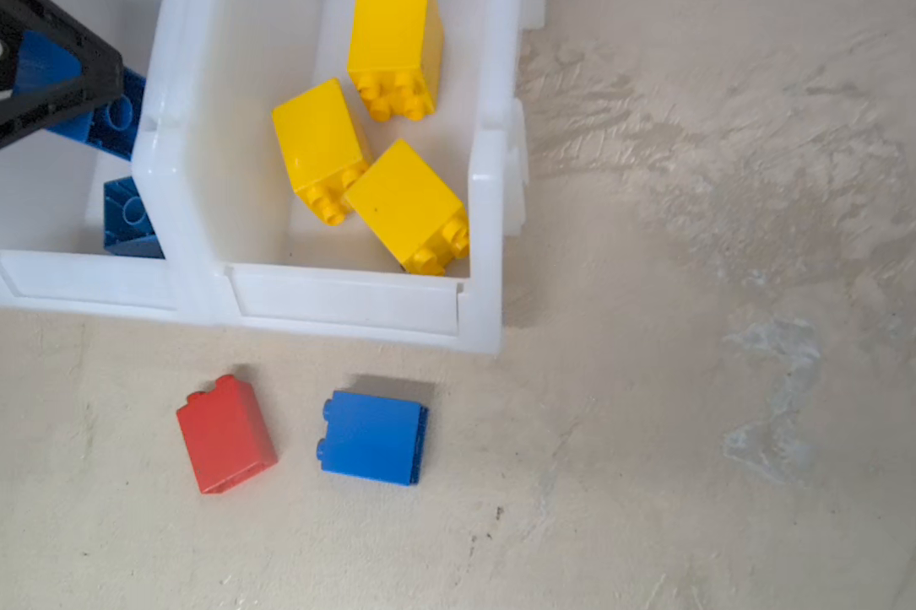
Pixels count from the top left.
A grasp on the blue lego near [371, 445] requires a jaw opening of about 41 mm.
The distance from the camera to the container near [235, 24] is 217 mm.
